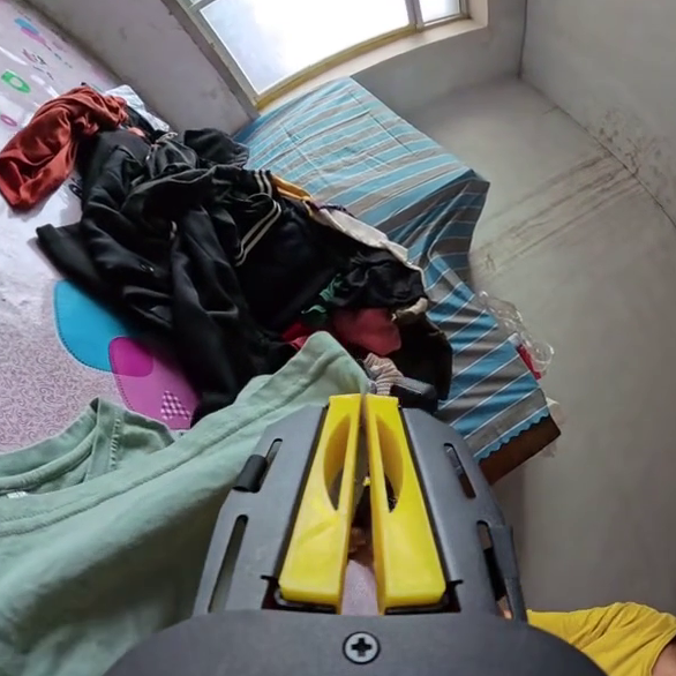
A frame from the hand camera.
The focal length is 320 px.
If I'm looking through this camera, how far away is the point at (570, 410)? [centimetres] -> 157.6 cm
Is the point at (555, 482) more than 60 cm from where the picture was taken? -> Yes
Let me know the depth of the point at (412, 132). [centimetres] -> 148.5 cm
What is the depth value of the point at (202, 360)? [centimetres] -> 39.2 cm
